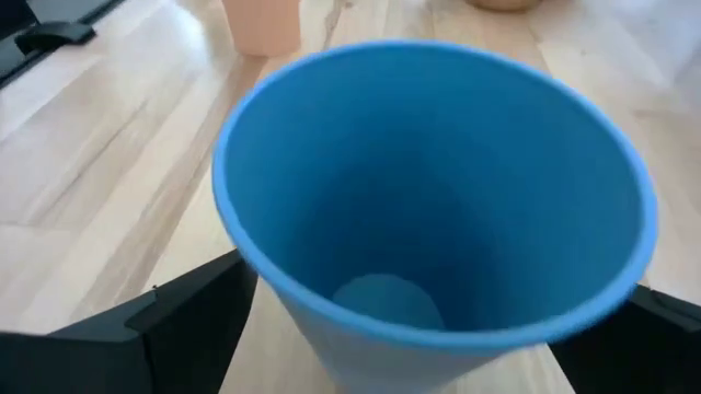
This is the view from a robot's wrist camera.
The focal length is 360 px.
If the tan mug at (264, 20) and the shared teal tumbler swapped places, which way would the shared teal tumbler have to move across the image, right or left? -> Left
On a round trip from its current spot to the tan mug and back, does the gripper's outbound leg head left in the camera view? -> Yes
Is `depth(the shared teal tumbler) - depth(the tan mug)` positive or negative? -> Negative
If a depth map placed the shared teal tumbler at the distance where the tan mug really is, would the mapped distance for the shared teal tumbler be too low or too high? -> Too high
